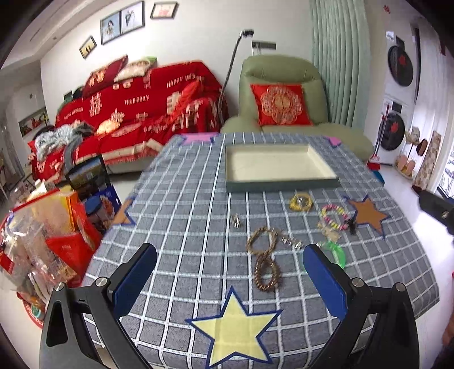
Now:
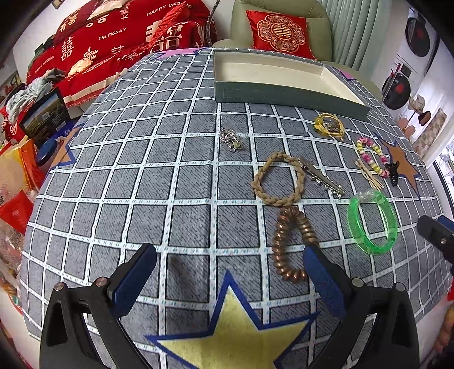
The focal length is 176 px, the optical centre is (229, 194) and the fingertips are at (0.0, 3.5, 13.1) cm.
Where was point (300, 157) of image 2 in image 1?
[274, 229]
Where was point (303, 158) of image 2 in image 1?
[277, 229]
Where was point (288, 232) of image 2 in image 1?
[264, 268]
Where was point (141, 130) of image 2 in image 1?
[181, 211]
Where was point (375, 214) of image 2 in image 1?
[328, 256]
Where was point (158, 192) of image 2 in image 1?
[196, 248]
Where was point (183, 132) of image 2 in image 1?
[208, 216]
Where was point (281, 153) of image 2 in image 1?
[263, 227]
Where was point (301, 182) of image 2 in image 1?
[273, 242]
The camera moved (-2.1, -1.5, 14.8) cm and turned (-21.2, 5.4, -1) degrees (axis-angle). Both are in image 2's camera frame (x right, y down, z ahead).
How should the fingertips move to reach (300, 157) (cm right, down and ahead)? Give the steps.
Same point in image 1: (274, 229)
Lens distortion: small
Corrected for the turn = (274, 229) rotated by (21.2, -5.4, 1) degrees = (256, 164)
Parallax in x = 256 - 300 = -44 px
Pixels from centre = 256 - 229 = 27 px
Depth = (focal length * move right - pixels from centre * move ahead) / parallax = (176 * (-2.1) - 27 * 14.8) / (-44) = (-369.6 - 399.6) / (-44) = -769.2 / (-44) = 17.5 cm
Right of the camera ≈ 7.7 cm
Down from the camera ≈ -3.9 cm
From the fingertips = (right, down, depth) - fingertips = (7.7, -3.9, 17.5) - (0.0, 3.5, 13.1) = (7.7, -7.4, 4.4) cm
Is that point where the fingertips would close? no
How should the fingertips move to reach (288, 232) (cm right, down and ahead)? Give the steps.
Same point in image 1: (264, 268)
Lens distortion: small
Corrected for the turn = (264, 268) rotated by (21.2, -5.4, 1) degrees = (244, 199)
Parallax in x = 244 - 288 = -44 px
Pixels from centre = 244 - 229 = 15 px
Depth = (focal length * move right - pixels from centre * move ahead) / parallax = (176 * (-2.1) - 15 * 14.8) / (-44) = (-369.6 - 222) / (-44) = -591.6 / (-44) = 13.4 cm
Right of the camera ≈ 4.8 cm
Down from the camera ≈ 3.1 cm
From the fingertips = (right, down, depth) - fingertips = (4.8, 3.1, 13.4) - (0.0, 3.5, 13.1) = (4.8, -0.4, 0.3) cm
Is that point where the fingertips would close? maybe
